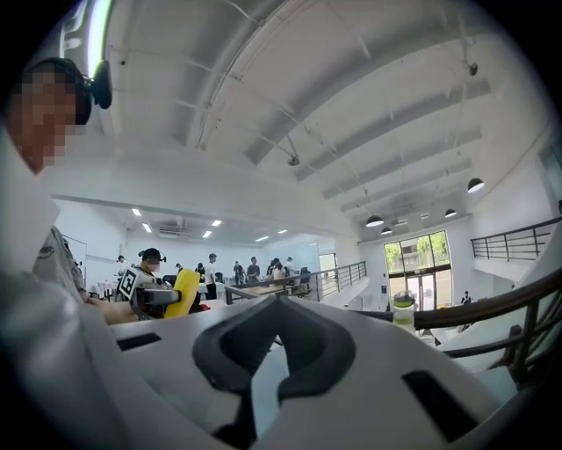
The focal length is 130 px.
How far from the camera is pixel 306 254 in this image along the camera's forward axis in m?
5.502

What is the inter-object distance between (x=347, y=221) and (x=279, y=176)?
4016 millimetres

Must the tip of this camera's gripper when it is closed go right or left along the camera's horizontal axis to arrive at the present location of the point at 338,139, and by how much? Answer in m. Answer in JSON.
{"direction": "right", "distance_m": 1.274}

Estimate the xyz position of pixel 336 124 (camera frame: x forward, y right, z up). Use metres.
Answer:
(2.083, 1.095, 2.039)

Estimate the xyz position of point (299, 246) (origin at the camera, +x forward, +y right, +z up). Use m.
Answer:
(5.747, 0.806, -0.779)

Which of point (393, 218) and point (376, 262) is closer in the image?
point (393, 218)

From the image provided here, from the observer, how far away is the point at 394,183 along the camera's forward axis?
3.630m

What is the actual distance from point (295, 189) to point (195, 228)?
5051 mm

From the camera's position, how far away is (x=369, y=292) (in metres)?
6.067

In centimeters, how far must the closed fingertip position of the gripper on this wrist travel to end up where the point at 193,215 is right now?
234.7

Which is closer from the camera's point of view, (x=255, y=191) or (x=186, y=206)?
(x=186, y=206)

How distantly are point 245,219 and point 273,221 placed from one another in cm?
67.4

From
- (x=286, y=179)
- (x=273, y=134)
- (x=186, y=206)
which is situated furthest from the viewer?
(x=286, y=179)

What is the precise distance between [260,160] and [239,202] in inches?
41.10

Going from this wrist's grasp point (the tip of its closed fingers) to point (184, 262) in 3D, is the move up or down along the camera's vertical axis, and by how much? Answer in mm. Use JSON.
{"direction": "down", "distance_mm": 1517}

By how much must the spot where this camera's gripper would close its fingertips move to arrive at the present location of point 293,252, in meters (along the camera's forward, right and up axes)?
(5.638, 0.583, -0.997)

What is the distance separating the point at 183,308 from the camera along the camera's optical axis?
222 millimetres

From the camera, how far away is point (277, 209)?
120.06 inches

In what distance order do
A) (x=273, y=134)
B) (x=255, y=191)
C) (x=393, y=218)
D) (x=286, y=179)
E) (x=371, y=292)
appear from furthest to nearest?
(x=371, y=292), (x=393, y=218), (x=286, y=179), (x=255, y=191), (x=273, y=134)

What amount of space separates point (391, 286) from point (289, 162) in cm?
795.6

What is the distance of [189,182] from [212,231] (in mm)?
4178

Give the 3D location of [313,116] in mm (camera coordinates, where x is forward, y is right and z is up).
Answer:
(1711, 516, 1789)

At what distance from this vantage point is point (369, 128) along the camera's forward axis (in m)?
2.088

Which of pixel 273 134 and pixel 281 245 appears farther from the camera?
pixel 281 245

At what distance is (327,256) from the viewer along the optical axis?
213.58 inches

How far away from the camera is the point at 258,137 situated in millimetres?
2258

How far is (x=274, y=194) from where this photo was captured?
10.149 feet
